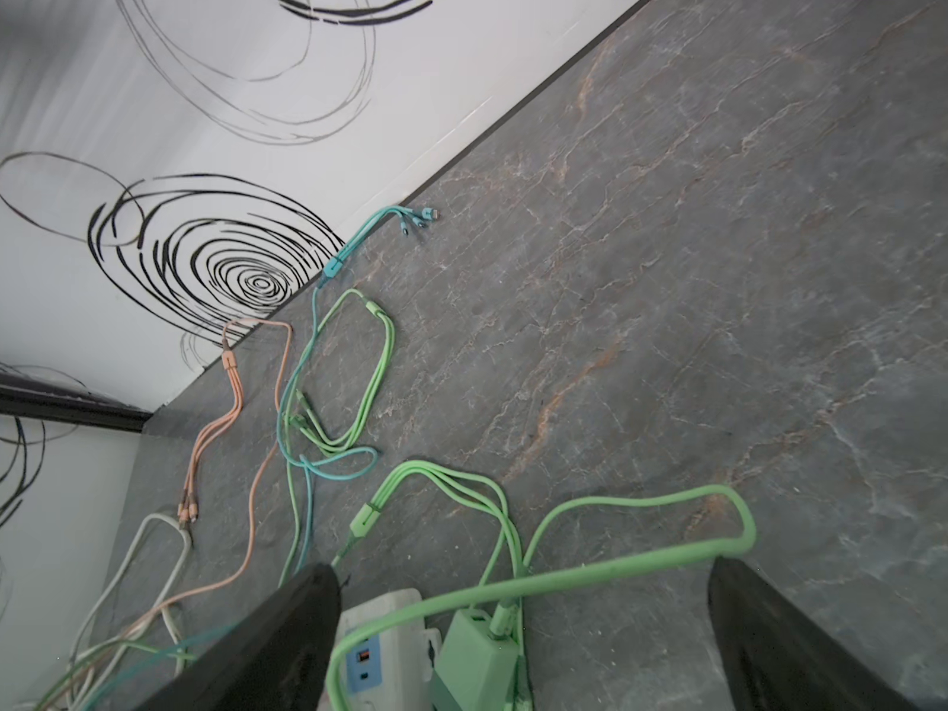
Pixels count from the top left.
(1) In the wrist camera image, what side-to-side and up-down translation aligns the tool tip with the white power strip, in inches?
Solution: left: 3.3; down: 7.7
(2) How far does the arm still need to advance before the fingertips are even with the white power strip, in inches?
Solution: 3.1
